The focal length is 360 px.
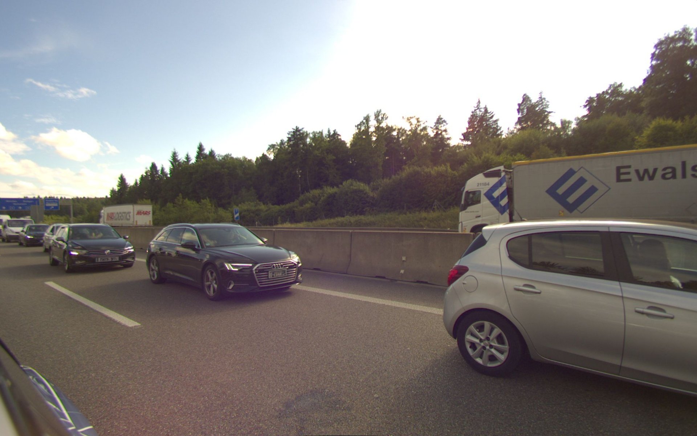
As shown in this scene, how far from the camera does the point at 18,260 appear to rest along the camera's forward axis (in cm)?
1583

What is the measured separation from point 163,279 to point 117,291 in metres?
0.96

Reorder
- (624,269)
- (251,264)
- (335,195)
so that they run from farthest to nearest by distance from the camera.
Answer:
(335,195)
(251,264)
(624,269)

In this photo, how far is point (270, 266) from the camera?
6.93 metres

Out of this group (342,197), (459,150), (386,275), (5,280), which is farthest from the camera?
(459,150)

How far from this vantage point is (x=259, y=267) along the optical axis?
258 inches

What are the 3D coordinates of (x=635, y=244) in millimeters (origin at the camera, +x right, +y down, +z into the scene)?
(2293, 210, 2839)

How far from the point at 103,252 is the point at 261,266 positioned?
7298 millimetres

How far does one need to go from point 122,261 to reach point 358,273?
7.53 meters

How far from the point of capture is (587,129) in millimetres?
50054

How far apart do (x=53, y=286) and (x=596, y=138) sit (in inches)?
2318

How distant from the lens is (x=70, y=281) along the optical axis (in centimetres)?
958

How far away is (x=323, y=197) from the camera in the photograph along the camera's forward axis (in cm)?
5793

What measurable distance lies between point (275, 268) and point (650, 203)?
15.2 m

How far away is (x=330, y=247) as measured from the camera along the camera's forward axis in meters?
10.6

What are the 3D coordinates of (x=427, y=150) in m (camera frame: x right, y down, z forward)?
(16.62, -12.59, 71.34)

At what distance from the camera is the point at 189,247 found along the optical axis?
733 centimetres

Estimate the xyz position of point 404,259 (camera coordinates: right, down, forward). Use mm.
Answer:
(1501, 1018, 8885)

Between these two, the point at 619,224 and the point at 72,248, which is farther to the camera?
the point at 72,248

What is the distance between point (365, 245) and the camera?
9.78 metres

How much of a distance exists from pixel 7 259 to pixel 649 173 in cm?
2720

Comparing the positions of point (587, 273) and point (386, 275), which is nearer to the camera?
point (587, 273)

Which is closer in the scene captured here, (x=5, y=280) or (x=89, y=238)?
(x=5, y=280)
